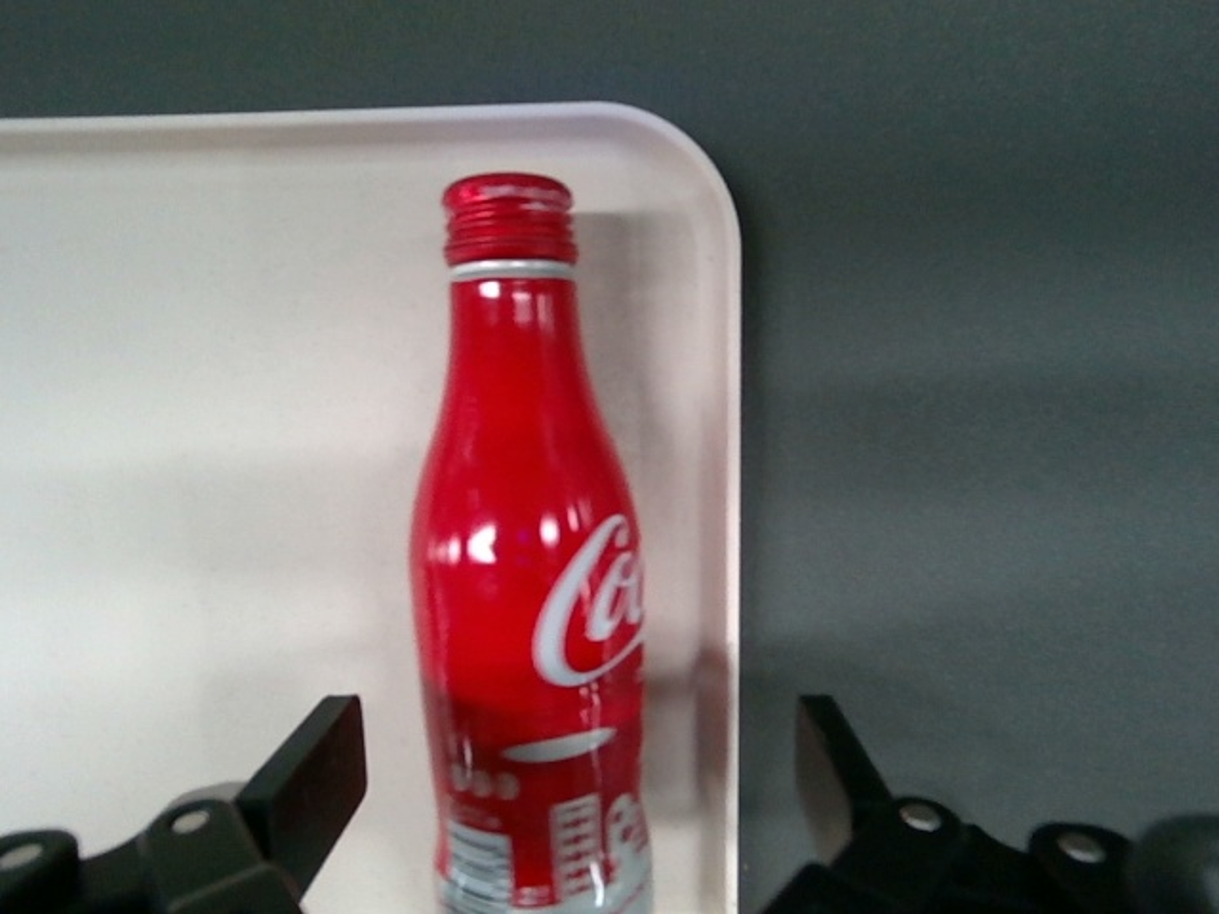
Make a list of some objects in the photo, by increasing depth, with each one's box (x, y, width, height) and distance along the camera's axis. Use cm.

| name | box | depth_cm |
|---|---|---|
| red coca-cola bottle | [410, 173, 241, 741] | 14.2 |
| white plastic tray | [0, 103, 739, 811] | 18.9 |

